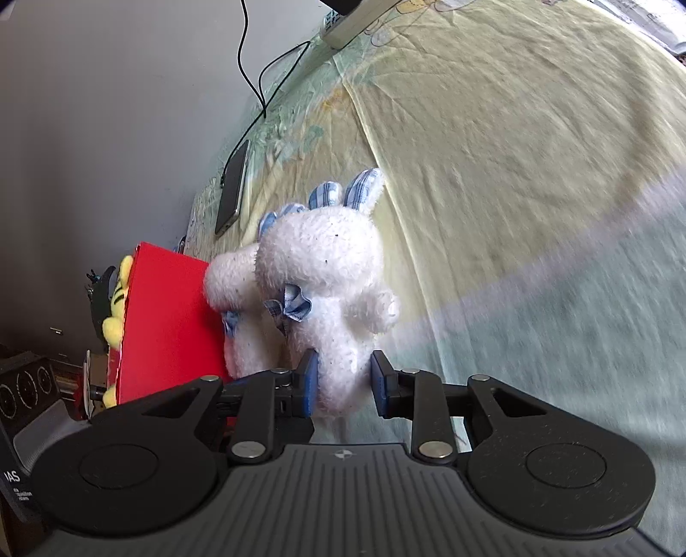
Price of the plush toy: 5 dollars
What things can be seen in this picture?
Two white plush toys, a red box, a yellow toy, a phone-like device, a black cable and a black gripper are on or around a cloth-covered surface.
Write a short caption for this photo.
Gripper reaching for a fluffy plush toy
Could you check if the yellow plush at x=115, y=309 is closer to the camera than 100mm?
No
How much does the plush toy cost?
5 dollars
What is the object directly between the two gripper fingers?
It is a fluffy white stuffed animal with striped ears and a blue bow.
